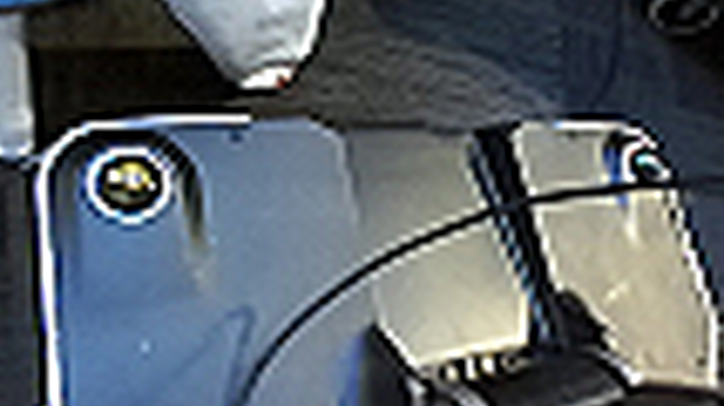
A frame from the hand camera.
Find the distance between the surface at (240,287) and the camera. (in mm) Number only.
464
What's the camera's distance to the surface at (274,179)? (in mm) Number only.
507
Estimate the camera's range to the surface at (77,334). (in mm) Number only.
414
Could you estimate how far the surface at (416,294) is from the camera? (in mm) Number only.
552
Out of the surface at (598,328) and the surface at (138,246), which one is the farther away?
surface at (598,328)
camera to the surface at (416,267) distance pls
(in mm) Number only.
565
